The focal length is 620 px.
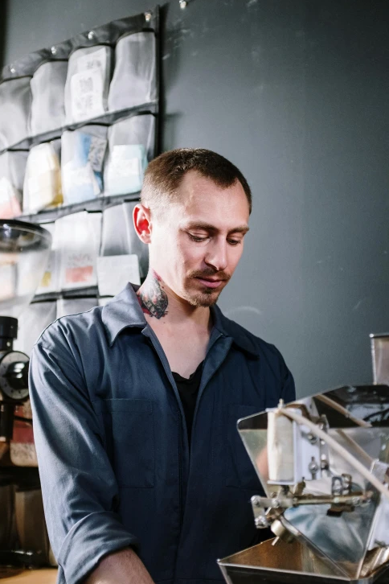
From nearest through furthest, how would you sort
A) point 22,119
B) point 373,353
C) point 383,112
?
point 373,353, point 383,112, point 22,119

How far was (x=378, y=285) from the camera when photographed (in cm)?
179

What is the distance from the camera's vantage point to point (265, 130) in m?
2.08

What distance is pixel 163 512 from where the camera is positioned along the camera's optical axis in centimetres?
136

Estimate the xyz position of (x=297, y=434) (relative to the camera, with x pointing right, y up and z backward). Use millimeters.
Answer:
(147, -203, -884)

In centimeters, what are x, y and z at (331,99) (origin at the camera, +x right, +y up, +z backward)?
(43, 60, -194)

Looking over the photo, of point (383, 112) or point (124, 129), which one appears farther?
point (124, 129)

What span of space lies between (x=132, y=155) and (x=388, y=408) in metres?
1.69

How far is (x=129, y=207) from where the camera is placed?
235cm

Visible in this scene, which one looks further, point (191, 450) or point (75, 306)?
point (75, 306)

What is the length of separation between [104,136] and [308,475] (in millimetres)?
1887

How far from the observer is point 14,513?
7.11 feet

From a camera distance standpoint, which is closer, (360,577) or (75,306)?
(360,577)

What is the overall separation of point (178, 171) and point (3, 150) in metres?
1.58

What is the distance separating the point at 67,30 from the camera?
2.76 meters

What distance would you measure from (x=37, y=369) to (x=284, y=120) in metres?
1.19

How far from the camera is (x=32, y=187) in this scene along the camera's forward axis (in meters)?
2.69

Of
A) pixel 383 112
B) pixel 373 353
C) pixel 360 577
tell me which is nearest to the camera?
pixel 360 577

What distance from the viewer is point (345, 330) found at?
183 centimetres

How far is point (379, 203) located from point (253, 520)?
96cm

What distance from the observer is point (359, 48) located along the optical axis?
191 centimetres

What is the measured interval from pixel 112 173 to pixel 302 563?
1725mm

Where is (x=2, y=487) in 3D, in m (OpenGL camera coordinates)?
(-0.68, -0.70, -2.21)
